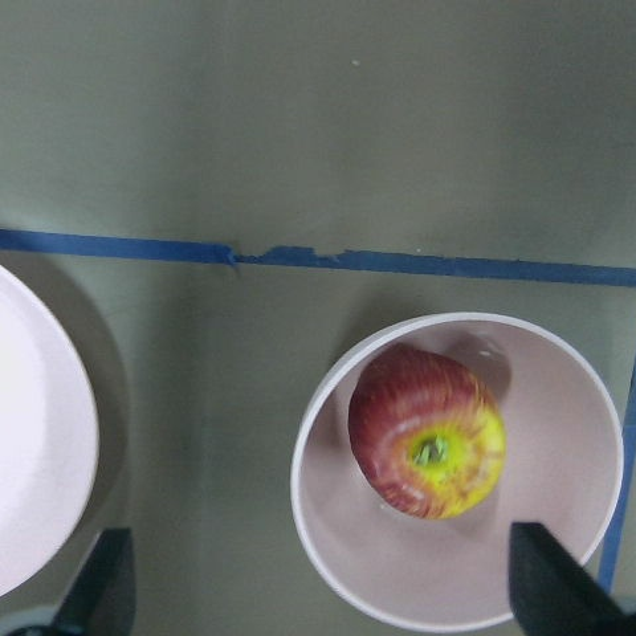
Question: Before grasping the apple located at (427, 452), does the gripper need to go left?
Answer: No.

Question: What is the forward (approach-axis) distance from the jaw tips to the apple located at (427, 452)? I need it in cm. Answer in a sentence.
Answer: Moving straight along its axis, the tool tip reaches the level of the apple located at (427, 452) after 11.3 cm.

